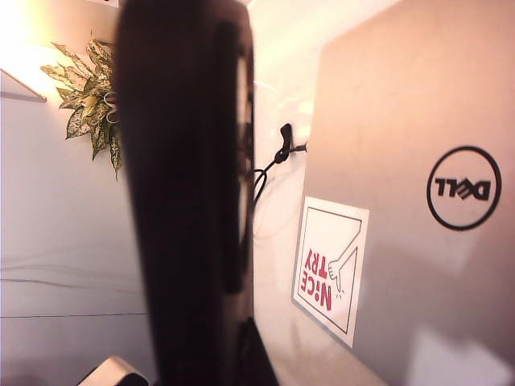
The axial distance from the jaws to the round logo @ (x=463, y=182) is 8.6 cm.
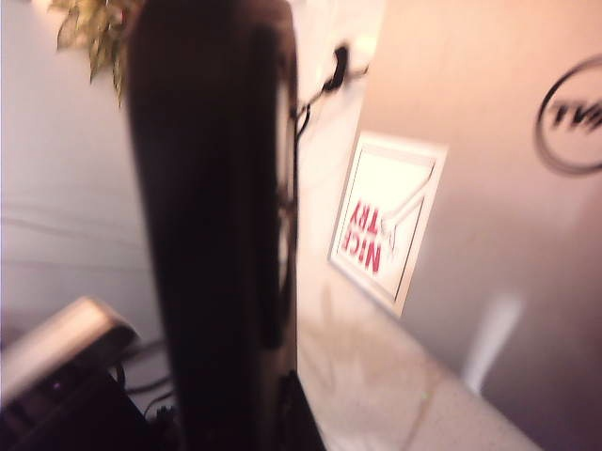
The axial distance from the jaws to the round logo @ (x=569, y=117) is 8.6 cm.
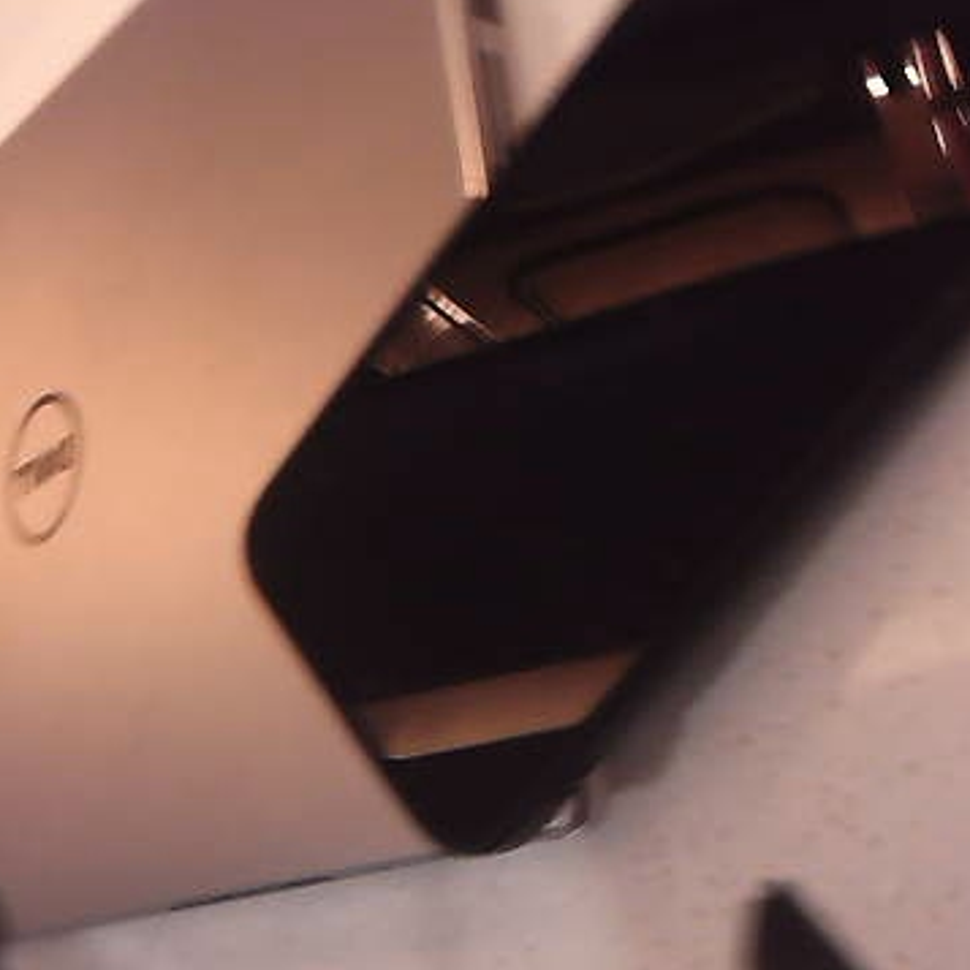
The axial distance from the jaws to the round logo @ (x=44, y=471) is 20.6 cm.
